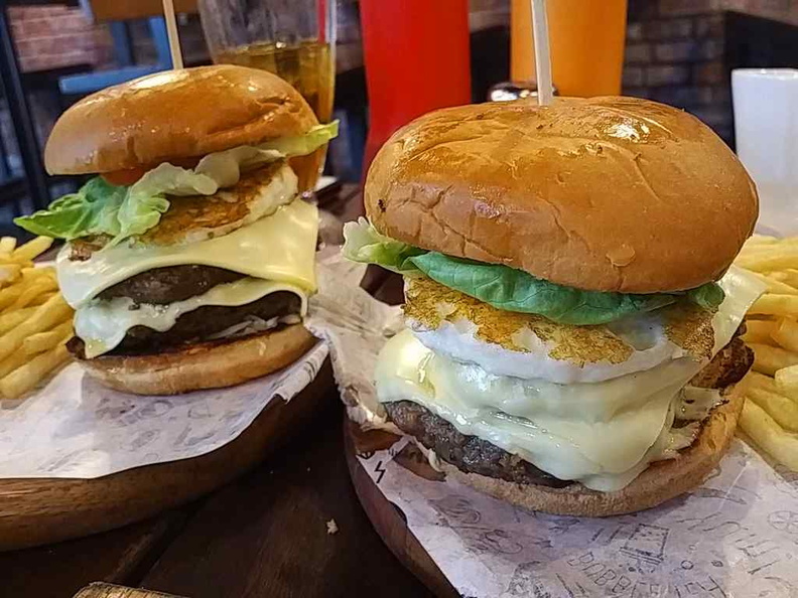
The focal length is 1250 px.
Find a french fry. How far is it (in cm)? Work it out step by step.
Pixel: (34, 291)
Opposite edges: (9, 308), (52, 279)
Size in pixels = √((52 - 9)² + (308 - 279)²) = 52 px
Actual size ≈ 2.1 cm
Distance from the camera = focal length · actual size / size in pixels = 1250 · 2.1 / 52 = 50.5 cm
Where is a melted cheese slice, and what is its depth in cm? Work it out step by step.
Pixel: (556, 411)
Opposite edges: (384, 402), (677, 399)
Size in pixels = √((677 - 384)² + (402 - 399)²) = 293 px
Actual size ≈ 8.2 cm
Distance from the camera = focal length · actual size / size in pixels = 1250 · 8.2 / 293 = 35.0 cm
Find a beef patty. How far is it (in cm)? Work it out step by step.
Pixel: (515, 464)
Opposite edges: (421, 443), (745, 374)
Size in pixels = √((745 - 421)² + (443 - 374)²) = 331 px
Actual size ≈ 9.8 cm
Distance from the camera = focal length · actual size / size in pixels = 1250 · 9.8 / 331 = 37.0 cm
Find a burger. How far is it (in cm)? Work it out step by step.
Pixel: (562, 297)
Opposite edges: (505, 104), (629, 511)
Size in pixels = √((629 - 505)² + (511 - 104)²) = 425 px
Actual size ≈ 11.8 cm
Distance from the camera = focal length · actual size / size in pixels = 1250 · 11.8 / 425 = 34.7 cm
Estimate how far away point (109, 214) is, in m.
0.460
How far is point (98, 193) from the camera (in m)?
0.477
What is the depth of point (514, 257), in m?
0.334
